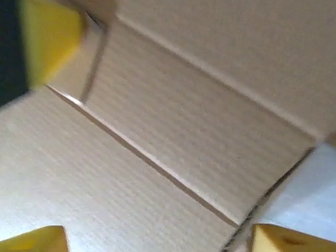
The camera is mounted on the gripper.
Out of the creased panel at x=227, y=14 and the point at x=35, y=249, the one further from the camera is the creased panel at x=227, y=14.
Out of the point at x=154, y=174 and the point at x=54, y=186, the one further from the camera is the point at x=54, y=186.
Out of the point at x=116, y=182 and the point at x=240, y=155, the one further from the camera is the point at x=116, y=182.
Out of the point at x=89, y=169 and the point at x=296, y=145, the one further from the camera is the point at x=89, y=169.
